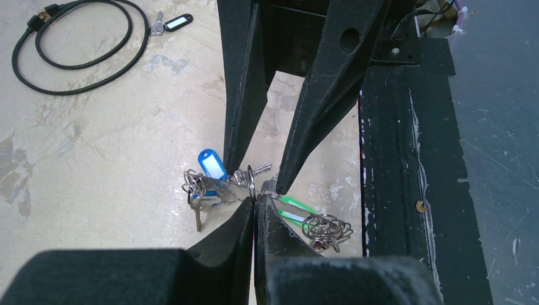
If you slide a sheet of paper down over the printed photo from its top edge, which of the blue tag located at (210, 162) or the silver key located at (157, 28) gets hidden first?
The silver key
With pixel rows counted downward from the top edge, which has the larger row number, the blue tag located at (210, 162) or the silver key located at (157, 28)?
The blue tag
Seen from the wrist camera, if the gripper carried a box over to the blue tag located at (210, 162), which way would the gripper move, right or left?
Left
